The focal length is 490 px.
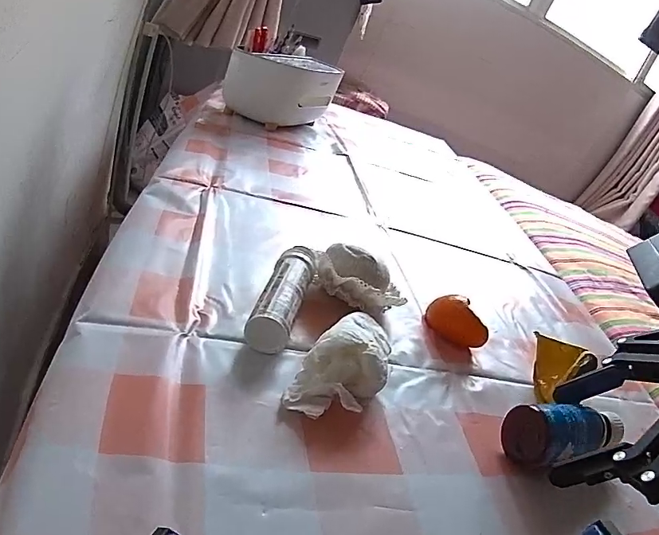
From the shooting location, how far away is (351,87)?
2046mm

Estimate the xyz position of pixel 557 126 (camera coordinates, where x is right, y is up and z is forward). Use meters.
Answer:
(1.168, 0.819, 2.358)

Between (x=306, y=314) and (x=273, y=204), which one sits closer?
(x=306, y=314)

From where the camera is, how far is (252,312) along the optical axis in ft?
1.028

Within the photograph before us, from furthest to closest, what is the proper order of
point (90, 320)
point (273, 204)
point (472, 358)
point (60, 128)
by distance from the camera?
point (60, 128) > point (273, 204) > point (472, 358) > point (90, 320)

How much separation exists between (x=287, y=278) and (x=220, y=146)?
360 mm

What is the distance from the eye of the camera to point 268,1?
1110 mm

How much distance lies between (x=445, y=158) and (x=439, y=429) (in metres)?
0.818

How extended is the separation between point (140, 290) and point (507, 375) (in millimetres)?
297

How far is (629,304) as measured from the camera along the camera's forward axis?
2.278 ft

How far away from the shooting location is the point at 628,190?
2.347m

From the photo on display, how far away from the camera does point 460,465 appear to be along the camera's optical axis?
0.276 metres

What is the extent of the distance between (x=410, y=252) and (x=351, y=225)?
7.1 centimetres

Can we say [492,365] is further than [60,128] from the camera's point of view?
No

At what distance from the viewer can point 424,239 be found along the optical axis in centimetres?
57.8

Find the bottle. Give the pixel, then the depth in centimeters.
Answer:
(555, 434), 27.2 centimeters

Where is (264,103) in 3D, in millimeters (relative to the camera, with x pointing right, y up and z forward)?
(-108, 271, 762)

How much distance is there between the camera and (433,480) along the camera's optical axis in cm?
25.8

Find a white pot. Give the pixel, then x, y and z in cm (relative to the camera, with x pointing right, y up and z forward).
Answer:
[284,84], at (-7.6, 29.5, 74.4)
